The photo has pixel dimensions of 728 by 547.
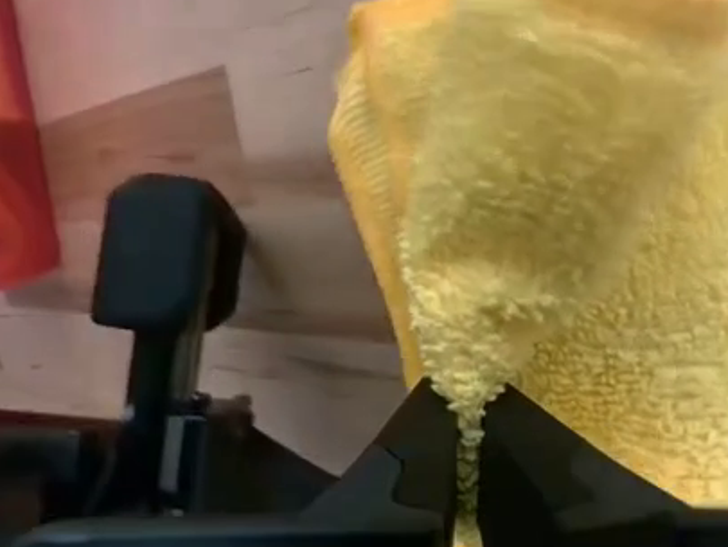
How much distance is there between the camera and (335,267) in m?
0.179

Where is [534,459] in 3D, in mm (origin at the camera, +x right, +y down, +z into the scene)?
(21, 23, 68)

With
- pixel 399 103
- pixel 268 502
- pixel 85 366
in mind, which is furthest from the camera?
pixel 85 366

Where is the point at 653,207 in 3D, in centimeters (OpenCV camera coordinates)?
(5.2, -1.2, 10.0)

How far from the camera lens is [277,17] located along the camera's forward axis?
168mm

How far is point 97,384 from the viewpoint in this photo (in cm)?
30.2

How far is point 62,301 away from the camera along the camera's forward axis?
0.301 m

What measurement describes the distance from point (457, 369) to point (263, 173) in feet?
0.371

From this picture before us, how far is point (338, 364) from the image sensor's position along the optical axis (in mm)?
189

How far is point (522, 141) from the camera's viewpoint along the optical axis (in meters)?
0.099

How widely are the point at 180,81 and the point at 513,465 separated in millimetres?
176

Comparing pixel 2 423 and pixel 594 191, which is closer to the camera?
pixel 594 191

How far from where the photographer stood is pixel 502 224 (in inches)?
4.01

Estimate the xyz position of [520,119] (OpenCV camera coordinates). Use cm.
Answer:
(2.7, -2.6, 9.9)

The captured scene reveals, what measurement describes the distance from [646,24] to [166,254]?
0.361 feet

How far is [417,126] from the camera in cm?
11.3

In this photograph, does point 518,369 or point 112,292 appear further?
point 112,292

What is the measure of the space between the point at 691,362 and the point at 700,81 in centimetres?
5.0

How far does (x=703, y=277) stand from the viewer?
0.101m

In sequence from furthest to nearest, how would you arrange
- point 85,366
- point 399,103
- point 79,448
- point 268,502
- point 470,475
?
1. point 85,366
2. point 268,502
3. point 79,448
4. point 399,103
5. point 470,475

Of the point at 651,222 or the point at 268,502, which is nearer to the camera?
the point at 651,222

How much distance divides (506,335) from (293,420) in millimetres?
128
